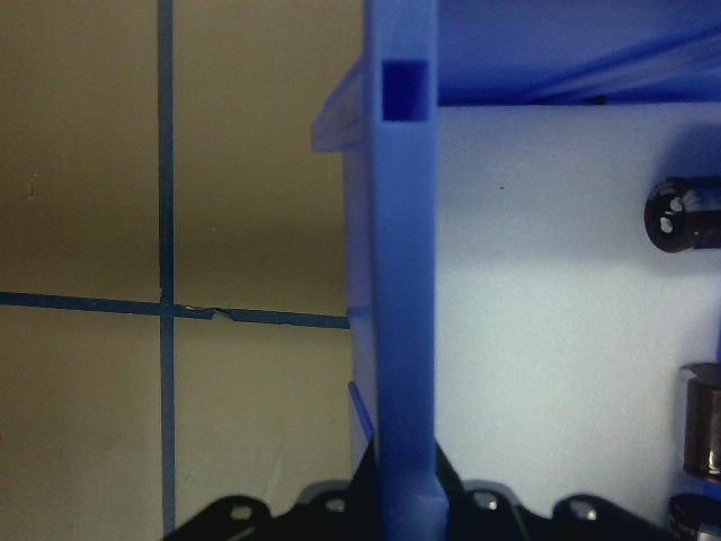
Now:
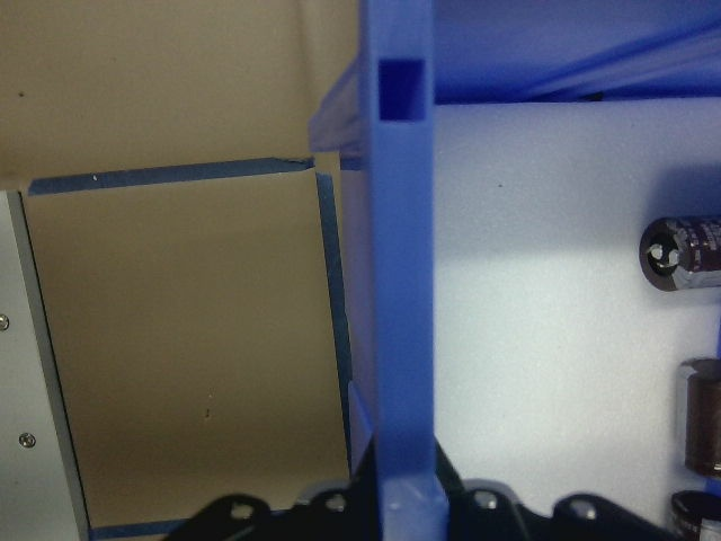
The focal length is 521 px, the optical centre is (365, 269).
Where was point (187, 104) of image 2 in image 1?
out of view
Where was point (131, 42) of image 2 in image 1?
out of view
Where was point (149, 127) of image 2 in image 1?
out of view
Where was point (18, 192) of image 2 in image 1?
out of view
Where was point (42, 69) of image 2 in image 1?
out of view
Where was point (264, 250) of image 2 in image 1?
[98, 39]
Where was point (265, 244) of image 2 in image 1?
[100, 33]
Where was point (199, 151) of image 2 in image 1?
out of view
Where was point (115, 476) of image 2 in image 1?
out of view
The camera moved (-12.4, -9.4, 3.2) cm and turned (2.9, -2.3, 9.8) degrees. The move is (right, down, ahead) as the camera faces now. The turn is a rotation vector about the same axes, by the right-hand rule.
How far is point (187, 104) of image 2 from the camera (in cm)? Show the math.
Same point in image 1: out of view, so can't triangulate
Depth by eye ≈ 31.8 cm
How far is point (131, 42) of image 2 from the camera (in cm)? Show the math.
Same point in image 1: out of view, so can't triangulate
Depth by eye ≈ 31.1 cm
